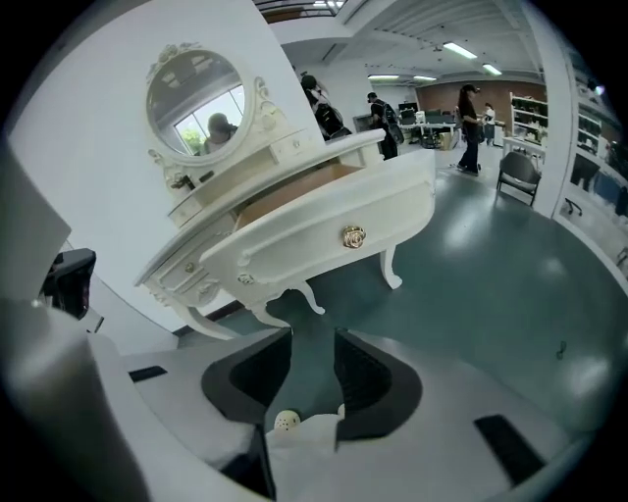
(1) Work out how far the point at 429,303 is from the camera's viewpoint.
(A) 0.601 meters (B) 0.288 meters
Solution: A
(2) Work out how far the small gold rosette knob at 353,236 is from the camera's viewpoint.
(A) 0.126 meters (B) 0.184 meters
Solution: B
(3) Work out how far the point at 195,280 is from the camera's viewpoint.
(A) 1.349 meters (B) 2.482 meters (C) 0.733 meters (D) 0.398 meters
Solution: D
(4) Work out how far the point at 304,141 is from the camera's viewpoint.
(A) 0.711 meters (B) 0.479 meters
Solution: B
